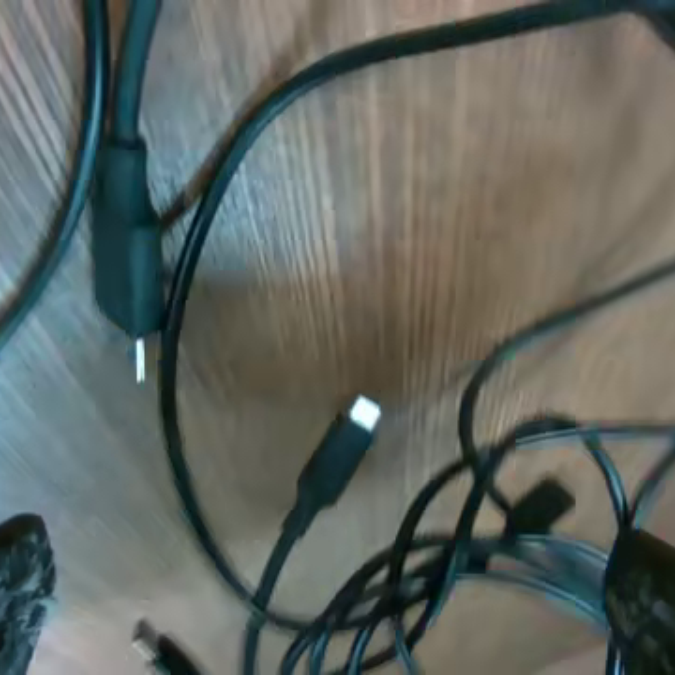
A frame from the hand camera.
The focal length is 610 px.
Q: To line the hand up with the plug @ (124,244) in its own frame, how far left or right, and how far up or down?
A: It's 3.9 centimeters left and 3.8 centimeters up.
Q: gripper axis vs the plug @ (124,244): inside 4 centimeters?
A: No
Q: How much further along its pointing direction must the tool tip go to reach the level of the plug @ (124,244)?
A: 4.0 centimeters along the approach axis.
